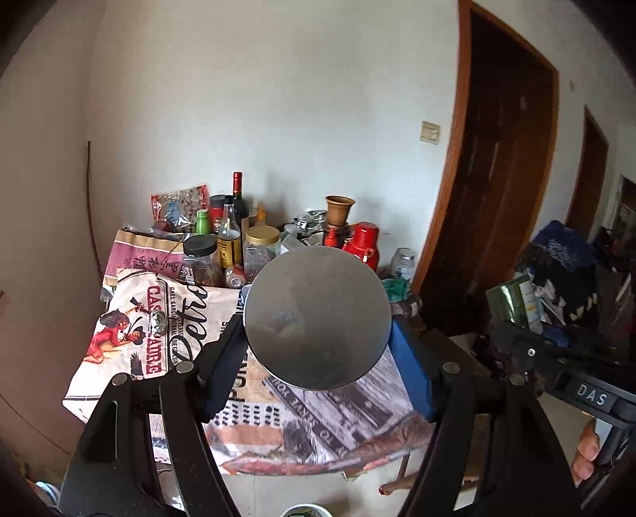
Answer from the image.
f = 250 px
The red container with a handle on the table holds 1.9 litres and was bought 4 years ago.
(1) Judging from the image, how far is the point located at (x=317, y=317) from the point located at (x=159, y=321)? Give it in centimeters.
Solution: 48.8 centimetres or so.
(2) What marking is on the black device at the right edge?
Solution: It has the word "CASIO" printed on it in light letters.
(3) depth from camera for the point located at (x=317, y=317)
Give it in centimeters.
Solution: It's about 10.6 centimetres away.
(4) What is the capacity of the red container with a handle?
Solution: The red container holds 1.9 litres.
(5) Guess how far the spot at (x=199, y=367) is from the lens. Give it in centimeters.
Solution: About 7.5 centimetres.
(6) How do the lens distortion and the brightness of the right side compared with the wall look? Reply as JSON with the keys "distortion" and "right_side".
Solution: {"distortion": "strong wide-angle curve", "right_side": "darker than the wall"}
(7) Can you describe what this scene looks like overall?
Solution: A cluttered table stands against a pale wall, covered with printed sheets and crowded with bottles, jars and packets. A black gripper with a round grey disc in front of it reaches in from the bottom of the view. To the right there are brown doorways, a pile of dark items and part of a person's hand.
